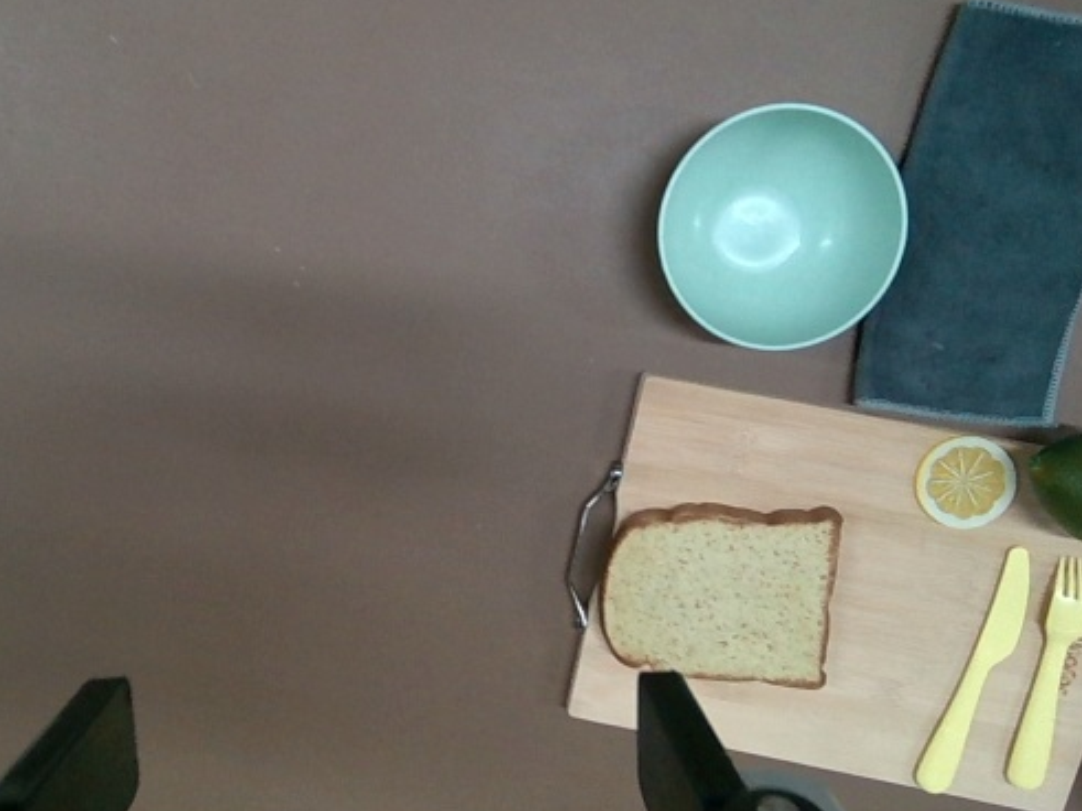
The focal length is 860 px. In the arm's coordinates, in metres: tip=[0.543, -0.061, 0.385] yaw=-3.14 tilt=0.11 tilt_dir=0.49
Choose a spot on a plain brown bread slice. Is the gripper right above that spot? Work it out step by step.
Plain brown bread slice: pixel (717, 591)
Where the gripper would land: (484, 366)
Gap right in the image ≈ 0.146 m
Gap up in the image ≈ -0.137 m
Image right, in the arm's axes = (cos(yaw), sin(yaw)) = (cos(-3.14), sin(-3.14)) = (-1.000, -0.002)
Image up, in the arm's axes = (-sin(yaw), cos(yaw)) = (0.002, -1.000)
Move = gap right · image right + gap up · image up = 0.146 · (-1.000, -0.002) + (-0.137) · (0.002, -1.000) = (-0.146, 0.137) m
Goal = tip + move = (0.543, -0.061) + (-0.146, 0.137) = (0.397, 0.076) m
Distance to move = √((-0.146)² + 0.137²) = 0.200 m
Lined up (within 0.02 m)? 0.200 ≥ 0.02, so no
